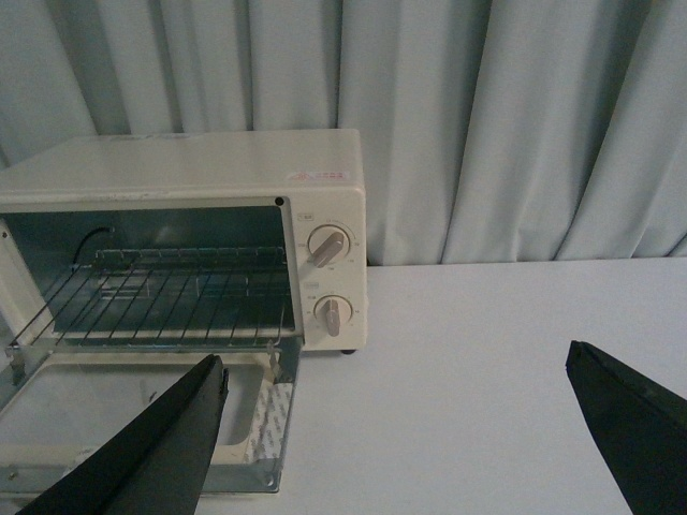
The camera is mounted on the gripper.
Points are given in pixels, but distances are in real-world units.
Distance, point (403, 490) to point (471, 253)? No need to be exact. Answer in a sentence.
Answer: A straight line from point (403, 490) to point (471, 253) would be 37 centimetres long.
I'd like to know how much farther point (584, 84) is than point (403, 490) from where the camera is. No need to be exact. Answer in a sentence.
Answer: Behind point (403, 490), at a greater camera distance, sits point (584, 84), by 15 centimetres.
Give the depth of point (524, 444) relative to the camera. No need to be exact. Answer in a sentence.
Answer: In this image, the depth of point (524, 444) is roughly 37 centimetres.
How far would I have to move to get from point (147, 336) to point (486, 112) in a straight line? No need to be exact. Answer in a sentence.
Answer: distance from point (147, 336) to point (486, 112) is roughly 45 centimetres
